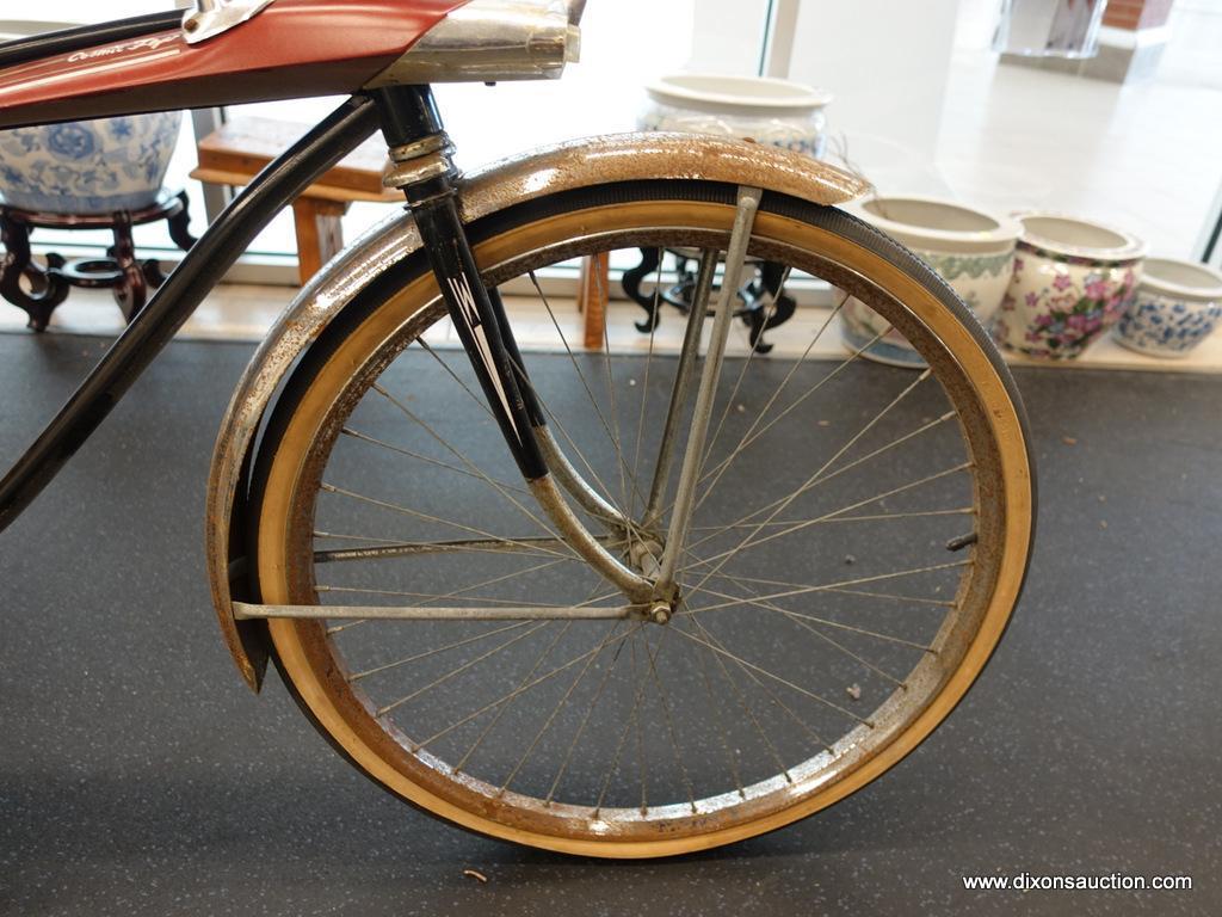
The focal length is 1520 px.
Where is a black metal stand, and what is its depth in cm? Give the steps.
Location: (680, 293)
Endpoints: (622, 281), (796, 307)
Span in pixels = √((796 − 622)² + (307 − 281)²) = 176 px
Actual span ≈ 28.3 cm
Depth = focal length × actual span ÷ span in pixels = 1520 × 28.3 ÷ 176 = 244.4 cm
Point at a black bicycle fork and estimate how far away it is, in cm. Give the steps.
Location: (460, 265)
Endpoints: (394, 90), (537, 478)
Span in pixels = √((537 − 394)² + (478 − 90)²) = 414 px
Actual span ≈ 38.4 cm
Depth = focal length × actual span ÷ span in pixels = 1520 × 38.4 ÷ 414 = 141.0 cm
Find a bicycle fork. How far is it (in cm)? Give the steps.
Location: (512, 379)
Endpoints: (392, 90), (677, 599)
Span in pixels = √((677 − 392)² + (599 − 90)²) = 583 px
Actual span ≈ 55.5 cm
Depth = focal length × actual span ÷ span in pixels = 1520 × 55.5 ÷ 583 = 144.7 cm
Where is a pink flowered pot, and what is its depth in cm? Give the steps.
Location: (1067, 285)
Endpoints: (1013, 349), (1114, 229)
Span in pixels = √((1114 − 1013)² + (349 − 229)²) = 157 px
Actual span ≈ 25.8 cm
Depth = focal length × actual span ÷ span in pixels = 1520 × 25.8 ÷ 157 = 249.8 cm
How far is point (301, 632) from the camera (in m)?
1.526
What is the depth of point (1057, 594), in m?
2.012
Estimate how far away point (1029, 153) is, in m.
2.857
